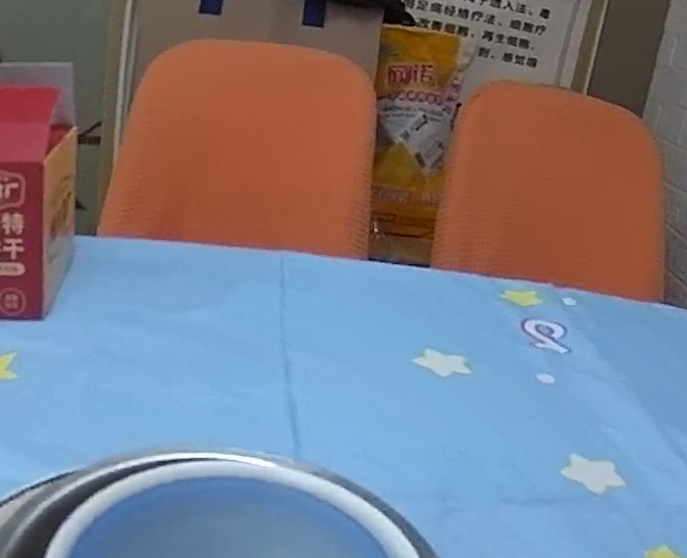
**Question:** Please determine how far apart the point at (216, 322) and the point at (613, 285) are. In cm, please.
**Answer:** ~78.5 centimetres

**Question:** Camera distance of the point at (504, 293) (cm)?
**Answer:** Somewhere near 64.4 centimetres.

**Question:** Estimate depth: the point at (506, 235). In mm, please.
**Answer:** I'd estimate 1094 millimetres.

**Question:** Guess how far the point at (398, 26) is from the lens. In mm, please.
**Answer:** 1402 millimetres.

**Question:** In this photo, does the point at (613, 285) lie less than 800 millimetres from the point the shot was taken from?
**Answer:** no

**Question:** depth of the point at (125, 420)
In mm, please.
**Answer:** 383 millimetres.

